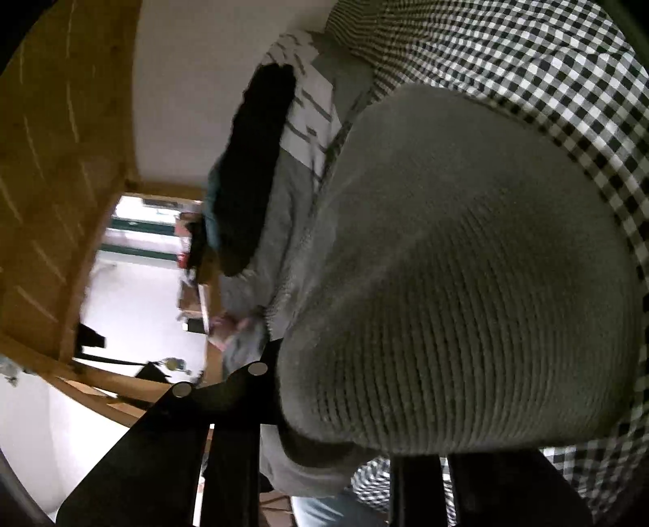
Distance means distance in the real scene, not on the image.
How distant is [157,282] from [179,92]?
202.7cm

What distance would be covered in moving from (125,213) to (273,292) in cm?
202.5

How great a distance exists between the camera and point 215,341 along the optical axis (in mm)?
960

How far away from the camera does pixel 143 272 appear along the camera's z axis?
223.0 centimetres

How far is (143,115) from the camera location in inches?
35.40

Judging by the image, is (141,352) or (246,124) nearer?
(246,124)

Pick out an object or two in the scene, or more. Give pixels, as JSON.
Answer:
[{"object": "black-and-white checked cloth", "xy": [547, 68]}]

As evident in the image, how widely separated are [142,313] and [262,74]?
8.357 ft

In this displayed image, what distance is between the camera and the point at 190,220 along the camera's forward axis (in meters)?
1.632

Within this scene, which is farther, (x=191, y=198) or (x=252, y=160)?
(x=191, y=198)

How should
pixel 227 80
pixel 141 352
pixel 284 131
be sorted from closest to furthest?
pixel 284 131
pixel 227 80
pixel 141 352

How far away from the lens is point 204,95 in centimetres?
92.4

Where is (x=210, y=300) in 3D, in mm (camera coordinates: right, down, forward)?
(-560, 180, 1162)

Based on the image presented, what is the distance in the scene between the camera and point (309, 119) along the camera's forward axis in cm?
42.8

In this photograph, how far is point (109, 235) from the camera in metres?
1.936

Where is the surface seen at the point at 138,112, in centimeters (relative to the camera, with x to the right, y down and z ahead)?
(-97.2, -80.3, 87.2)

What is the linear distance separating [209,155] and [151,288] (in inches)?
68.56

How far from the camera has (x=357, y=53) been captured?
1.265 ft
